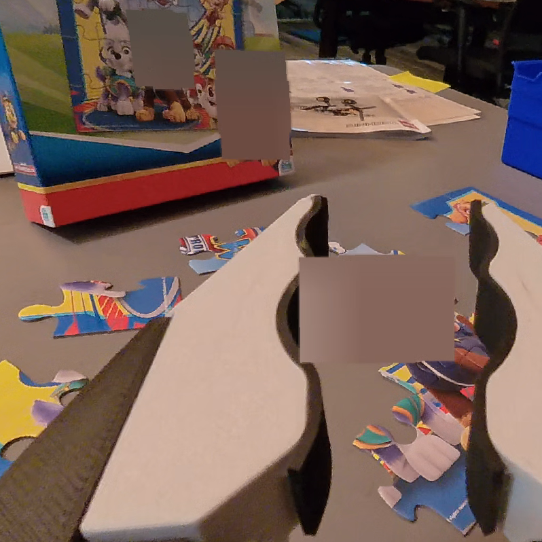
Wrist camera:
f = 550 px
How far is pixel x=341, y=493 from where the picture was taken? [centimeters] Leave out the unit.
21.2
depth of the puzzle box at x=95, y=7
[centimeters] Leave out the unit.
34.3
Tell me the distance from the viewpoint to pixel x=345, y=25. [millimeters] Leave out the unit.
2739
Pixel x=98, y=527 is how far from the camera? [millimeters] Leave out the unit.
70
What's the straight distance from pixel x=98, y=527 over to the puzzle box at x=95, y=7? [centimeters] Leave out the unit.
33.4
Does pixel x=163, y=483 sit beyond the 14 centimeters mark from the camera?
no
